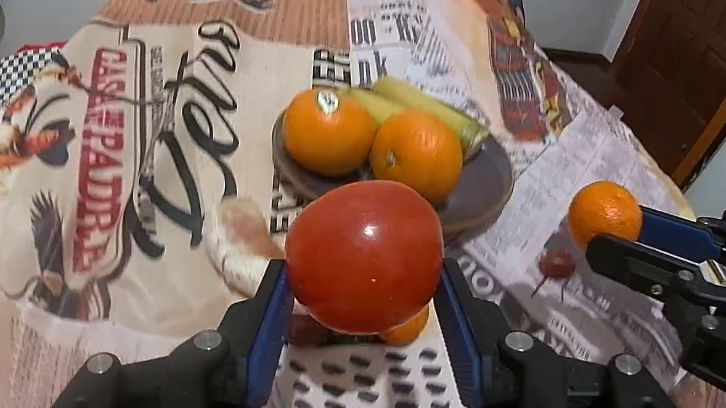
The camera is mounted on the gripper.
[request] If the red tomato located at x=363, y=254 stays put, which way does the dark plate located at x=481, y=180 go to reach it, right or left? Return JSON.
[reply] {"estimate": "left"}
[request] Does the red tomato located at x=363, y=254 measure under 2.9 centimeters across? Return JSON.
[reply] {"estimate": false}
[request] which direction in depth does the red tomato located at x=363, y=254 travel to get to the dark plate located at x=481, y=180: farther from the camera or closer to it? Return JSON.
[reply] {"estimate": "farther"}
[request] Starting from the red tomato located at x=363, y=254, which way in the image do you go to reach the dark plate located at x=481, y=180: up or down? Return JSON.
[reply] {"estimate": "up"}
